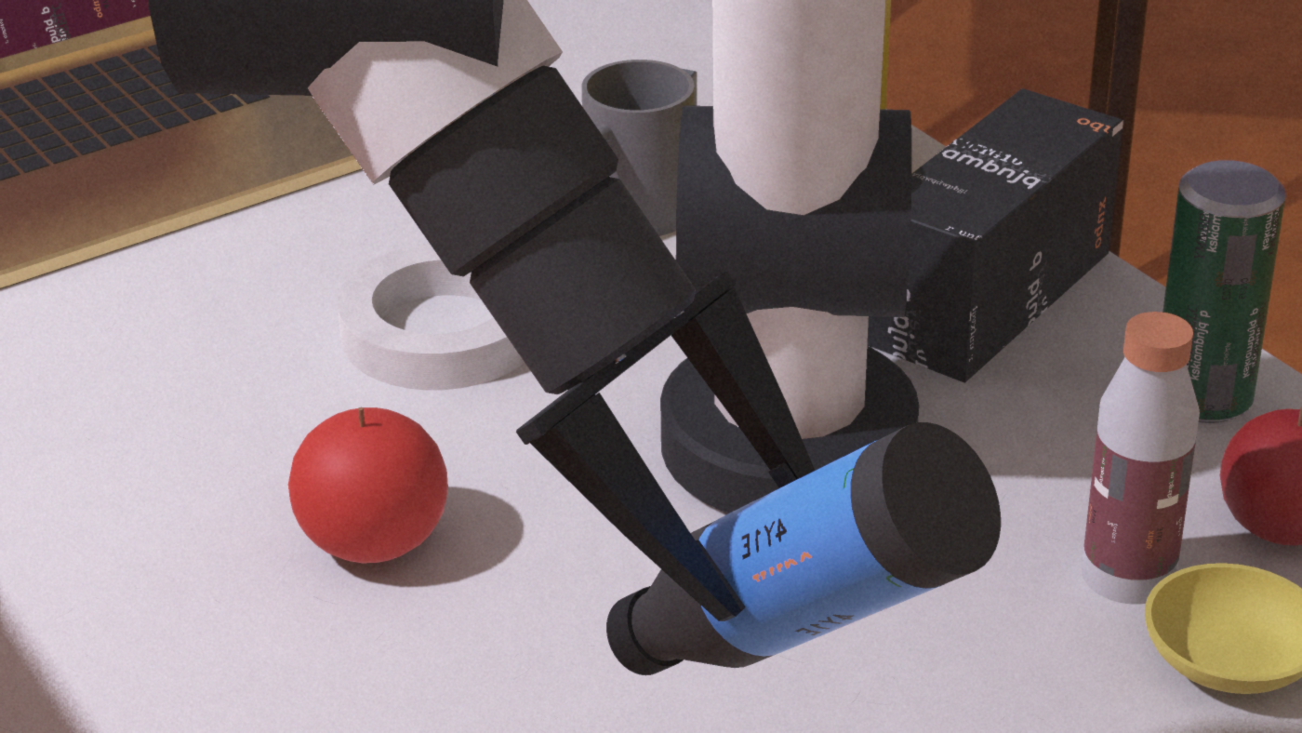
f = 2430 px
The distance from the camera to the can located at (1224, 278) is 1.23 m.
Judging by eye, pixel (1168, 234) is 2.61 m from the camera.
The estimated distance from the bottle located at (1142, 462) to the can located at (1224, 278) is 0.16 m.
The straight-line distance between pixel (664, 513) and pixel (1168, 234) is 1.90 m.
Measured from the camera, the bottle located at (1142, 462) is 1.12 m away.
